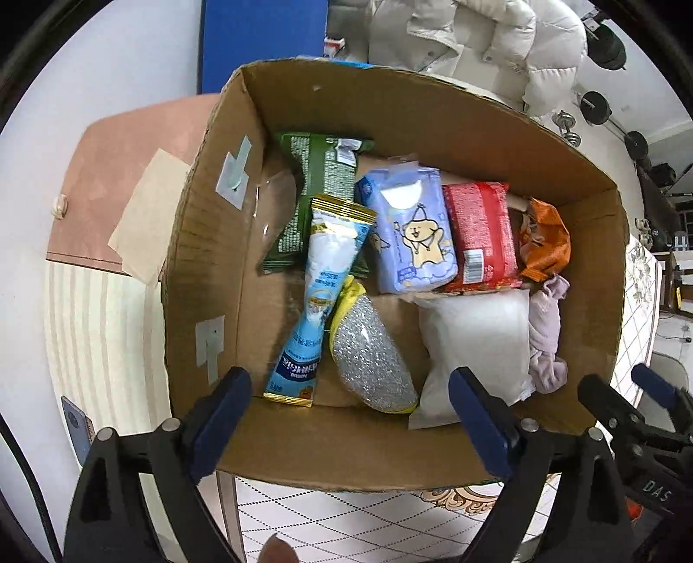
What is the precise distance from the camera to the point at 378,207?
0.184 m

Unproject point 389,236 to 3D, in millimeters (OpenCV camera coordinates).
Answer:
(29, -41, 188)

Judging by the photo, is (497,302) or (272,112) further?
(497,302)

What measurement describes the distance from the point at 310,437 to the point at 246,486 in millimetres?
165

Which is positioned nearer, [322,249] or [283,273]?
[322,249]

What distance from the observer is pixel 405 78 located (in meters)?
0.119

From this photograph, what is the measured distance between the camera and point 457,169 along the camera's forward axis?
0.698 ft

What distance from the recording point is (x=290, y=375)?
198 millimetres

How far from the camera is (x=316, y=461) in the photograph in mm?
145

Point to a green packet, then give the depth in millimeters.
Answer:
[320, 182], 167 millimeters

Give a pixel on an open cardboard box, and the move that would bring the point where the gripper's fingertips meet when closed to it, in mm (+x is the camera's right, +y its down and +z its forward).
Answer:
(433, 126), offset (63, -159, 31)

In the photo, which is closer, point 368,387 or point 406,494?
point 368,387

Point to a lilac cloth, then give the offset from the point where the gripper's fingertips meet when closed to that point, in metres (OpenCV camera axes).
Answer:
(548, 328), offset (0.190, -0.001, 0.069)

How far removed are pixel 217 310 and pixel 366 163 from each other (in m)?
0.175

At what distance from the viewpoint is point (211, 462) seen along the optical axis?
65 millimetres

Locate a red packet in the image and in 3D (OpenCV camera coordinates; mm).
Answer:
(481, 229), at (111, -54, 198)

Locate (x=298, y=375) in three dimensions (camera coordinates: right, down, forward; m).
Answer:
(-0.039, 0.064, 0.198)

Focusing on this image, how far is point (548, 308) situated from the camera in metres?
0.197

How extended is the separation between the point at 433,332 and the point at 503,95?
797 mm

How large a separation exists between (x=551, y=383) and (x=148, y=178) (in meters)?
0.464

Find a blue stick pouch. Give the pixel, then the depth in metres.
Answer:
(320, 295), 0.177 metres

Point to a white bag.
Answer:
(471, 341)

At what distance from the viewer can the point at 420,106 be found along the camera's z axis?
143 mm
